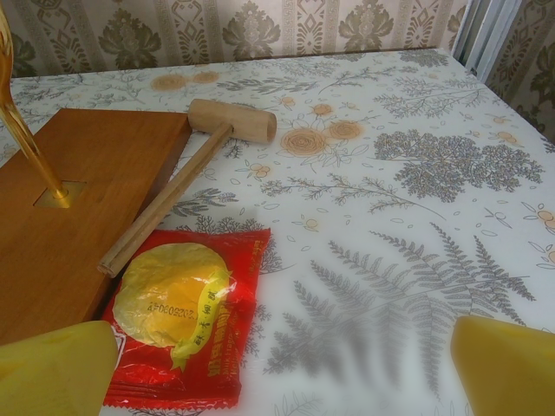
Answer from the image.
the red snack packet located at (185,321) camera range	7 inches
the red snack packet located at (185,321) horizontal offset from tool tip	left by 2 inches
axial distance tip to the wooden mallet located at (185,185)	6 inches
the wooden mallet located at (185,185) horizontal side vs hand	left
